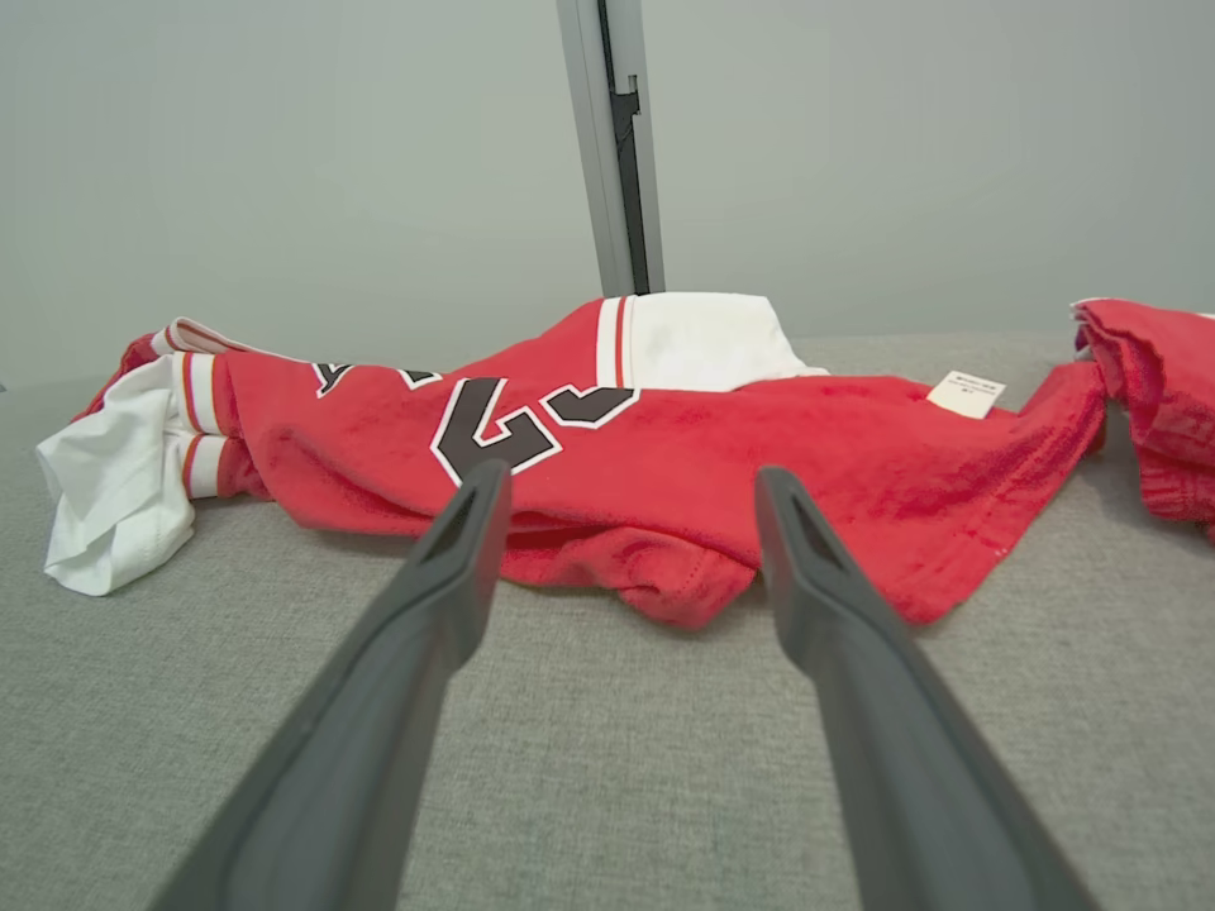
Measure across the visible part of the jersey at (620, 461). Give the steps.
Physical size ~ 41.4 cm
Edges: (43, 461), (1076, 461)
Size in pixels = 1076 - 43 = 1033 px
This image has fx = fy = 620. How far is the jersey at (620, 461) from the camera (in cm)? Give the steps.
Depth = focal length * physical size / size in pixels = 620 * 41.4 / 1033 = 24.8 cm
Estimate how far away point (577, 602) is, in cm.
21.5
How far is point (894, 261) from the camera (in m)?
0.638
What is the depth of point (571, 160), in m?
0.629
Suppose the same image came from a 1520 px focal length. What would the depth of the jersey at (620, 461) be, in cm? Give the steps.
Depth = focal length * physical size / size in pixels = 1520 * 41.4 / 1033 = 60.9 cm
